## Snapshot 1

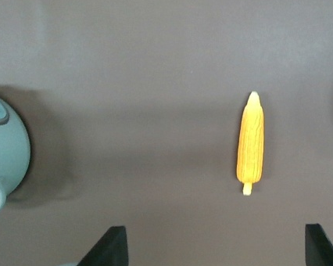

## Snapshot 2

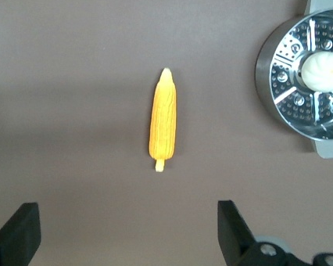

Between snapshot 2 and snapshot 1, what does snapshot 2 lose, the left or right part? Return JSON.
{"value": "left"}
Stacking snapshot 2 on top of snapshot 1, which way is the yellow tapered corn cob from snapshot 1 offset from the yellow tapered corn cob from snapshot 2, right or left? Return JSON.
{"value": "right"}
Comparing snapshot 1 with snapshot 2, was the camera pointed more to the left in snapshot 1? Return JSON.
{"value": "yes"}
